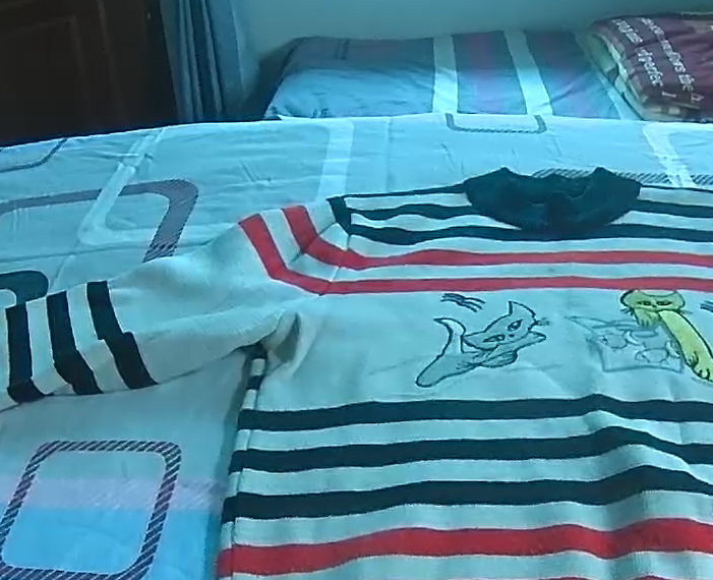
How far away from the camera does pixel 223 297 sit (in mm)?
567

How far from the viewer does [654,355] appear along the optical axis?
1.571ft

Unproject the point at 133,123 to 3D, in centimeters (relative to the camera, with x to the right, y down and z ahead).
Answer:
(-72.3, -56.8, 238.3)

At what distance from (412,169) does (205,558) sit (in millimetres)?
460

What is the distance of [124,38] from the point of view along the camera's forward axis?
88.09 inches

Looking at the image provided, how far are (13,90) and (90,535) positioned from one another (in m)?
2.35

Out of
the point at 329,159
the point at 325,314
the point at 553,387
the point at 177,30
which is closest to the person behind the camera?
the point at 553,387

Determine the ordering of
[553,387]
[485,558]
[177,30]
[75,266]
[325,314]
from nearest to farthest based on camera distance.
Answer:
[485,558]
[553,387]
[325,314]
[75,266]
[177,30]

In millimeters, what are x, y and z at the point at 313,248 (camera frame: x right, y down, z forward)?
(-34, -34, 610)

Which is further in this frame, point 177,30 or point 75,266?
point 177,30

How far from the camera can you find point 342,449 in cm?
42.9

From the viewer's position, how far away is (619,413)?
437 mm

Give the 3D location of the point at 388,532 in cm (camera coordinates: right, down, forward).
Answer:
(1.6, 12.3, 37.4)

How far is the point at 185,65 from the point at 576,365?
1.94 meters

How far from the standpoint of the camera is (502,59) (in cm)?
194.8

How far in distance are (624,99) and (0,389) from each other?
1.54 metres

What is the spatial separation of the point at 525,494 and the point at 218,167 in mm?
519

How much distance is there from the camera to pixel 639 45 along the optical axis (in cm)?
165.3

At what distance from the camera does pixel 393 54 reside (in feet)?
6.64

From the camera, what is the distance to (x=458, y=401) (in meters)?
0.45

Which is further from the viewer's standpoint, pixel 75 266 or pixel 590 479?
pixel 75 266

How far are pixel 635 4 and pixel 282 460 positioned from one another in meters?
2.09

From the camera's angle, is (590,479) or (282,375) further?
(282,375)
